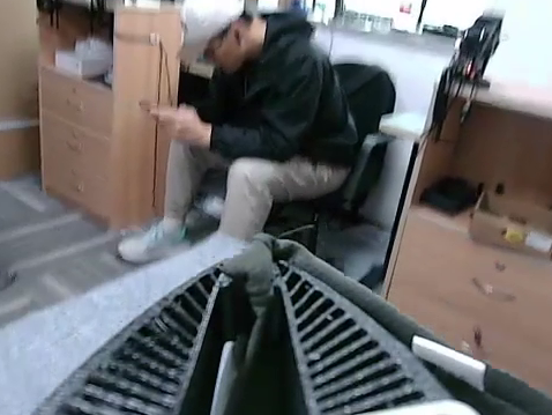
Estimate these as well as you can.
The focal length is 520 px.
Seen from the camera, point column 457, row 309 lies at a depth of 1.29 m.
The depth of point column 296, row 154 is 1.49 m.
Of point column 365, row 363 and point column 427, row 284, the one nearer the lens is point column 365, row 363.
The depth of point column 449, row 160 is 1.37 m.
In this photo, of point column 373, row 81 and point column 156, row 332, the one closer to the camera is point column 156, row 332.
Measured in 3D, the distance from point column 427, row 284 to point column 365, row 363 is 1.28 m.
